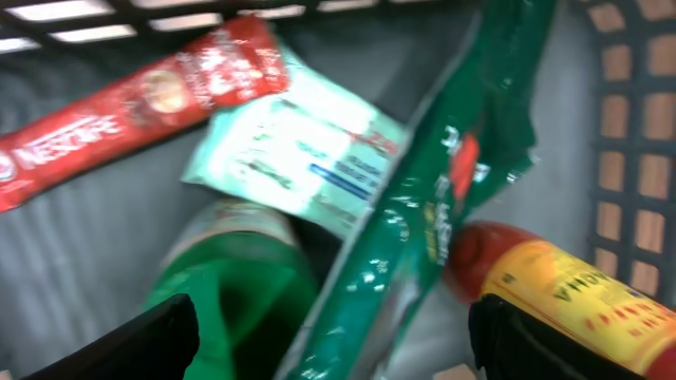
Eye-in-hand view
I'm checking: the bottle near (559, 290) further than 10 inches from the camera? (Y/N) N.
how far behind pixel (537, 323), depth-wise, is pixel (177, 22)? Approx. 2.6 inches.
Report the point-to-point distance between pixel (177, 22) and the bottle near (559, 290). Approx. 7.9 inches.
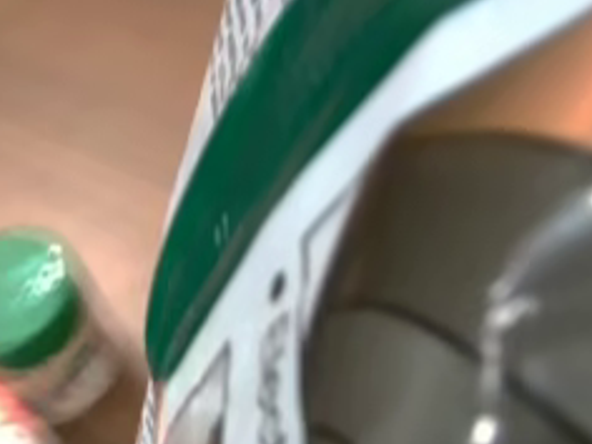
I'm checking: pixel (3, 81) further than 11 inches from the camera? (Y/N) Y.
Report the point-to-point distance between pixel (3, 81) and pixel (101, 362). Approx. 10.4 inches.
